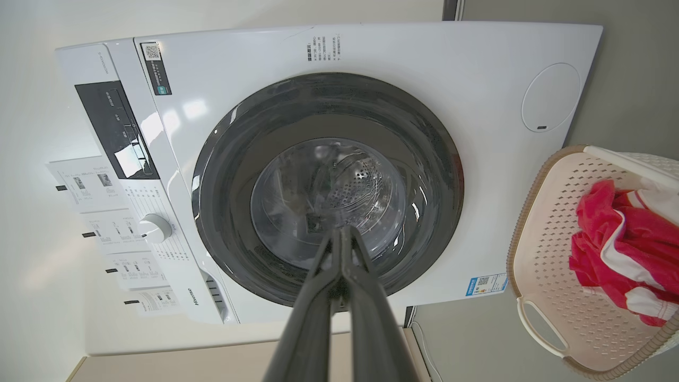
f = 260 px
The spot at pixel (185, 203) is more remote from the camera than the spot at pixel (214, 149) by seven centimetres.
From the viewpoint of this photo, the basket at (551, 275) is forty-five centimetres away.
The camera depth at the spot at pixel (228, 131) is thirty-nine centimetres.
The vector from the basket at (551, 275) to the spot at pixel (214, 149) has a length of sixty-one centimetres.
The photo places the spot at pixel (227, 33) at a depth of thirty-four centimetres.
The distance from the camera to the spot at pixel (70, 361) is one hundred fifteen centimetres.
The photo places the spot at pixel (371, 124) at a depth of thirty-nine centimetres.
